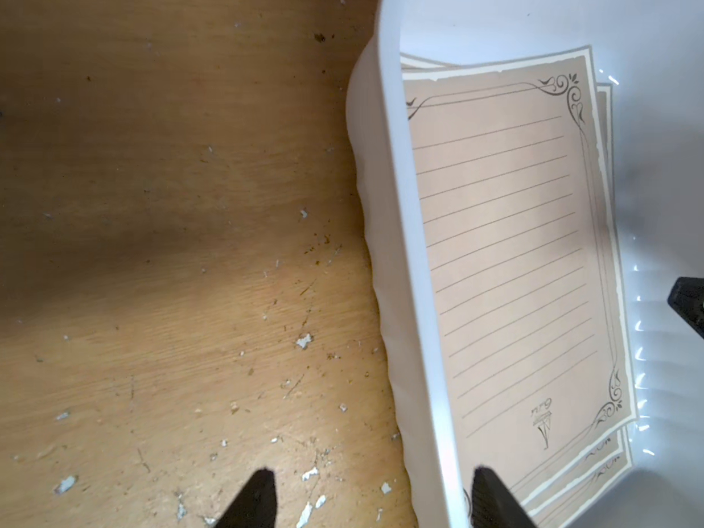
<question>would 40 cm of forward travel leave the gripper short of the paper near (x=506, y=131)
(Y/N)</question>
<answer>N</answer>
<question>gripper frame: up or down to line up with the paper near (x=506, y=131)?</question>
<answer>Go up.</answer>
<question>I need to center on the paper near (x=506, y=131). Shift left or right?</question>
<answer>Hmm, right.</answer>
